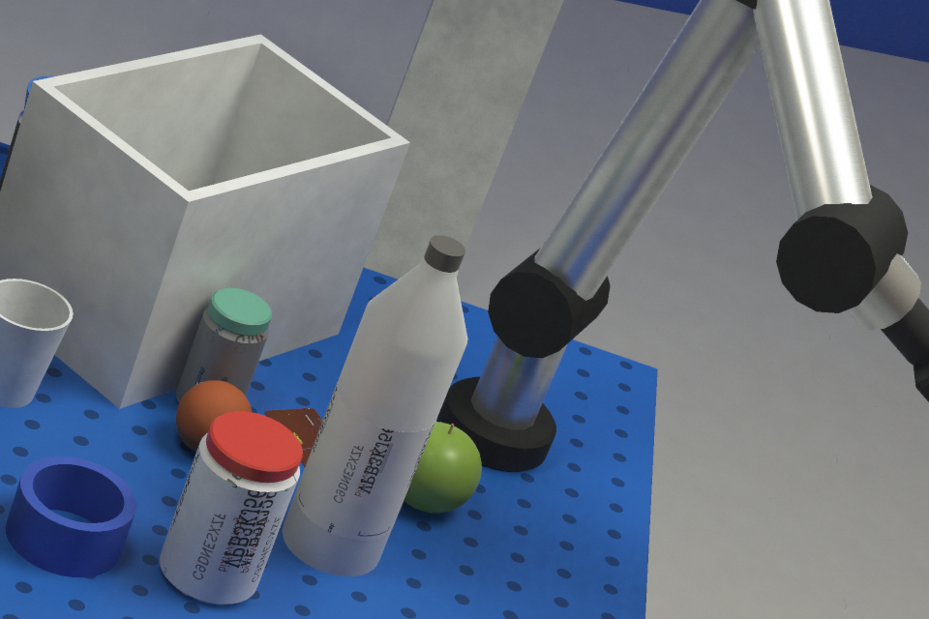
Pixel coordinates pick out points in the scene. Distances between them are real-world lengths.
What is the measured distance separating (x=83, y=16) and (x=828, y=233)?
2517 mm

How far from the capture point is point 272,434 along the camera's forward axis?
2225mm

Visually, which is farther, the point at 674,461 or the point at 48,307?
the point at 674,461

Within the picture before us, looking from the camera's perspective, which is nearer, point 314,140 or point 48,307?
point 48,307

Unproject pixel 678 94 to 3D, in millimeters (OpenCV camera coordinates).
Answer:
(183, -184, 2367)

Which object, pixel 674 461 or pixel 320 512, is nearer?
pixel 320 512

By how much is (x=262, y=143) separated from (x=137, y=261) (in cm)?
31.0

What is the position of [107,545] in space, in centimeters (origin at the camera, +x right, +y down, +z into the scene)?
(-28.6, 19.0, 221.9)

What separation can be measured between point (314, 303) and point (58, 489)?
408 mm

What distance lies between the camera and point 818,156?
2.241m

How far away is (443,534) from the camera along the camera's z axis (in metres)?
2.447

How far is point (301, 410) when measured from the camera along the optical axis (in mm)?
2535

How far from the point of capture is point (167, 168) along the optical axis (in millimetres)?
2635

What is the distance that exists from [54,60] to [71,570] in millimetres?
2244

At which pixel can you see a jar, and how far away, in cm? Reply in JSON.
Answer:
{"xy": [231, 508], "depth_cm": 219.6}

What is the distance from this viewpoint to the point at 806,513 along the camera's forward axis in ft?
13.031

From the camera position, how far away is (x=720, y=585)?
3.739 m

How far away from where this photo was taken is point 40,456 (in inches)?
92.25
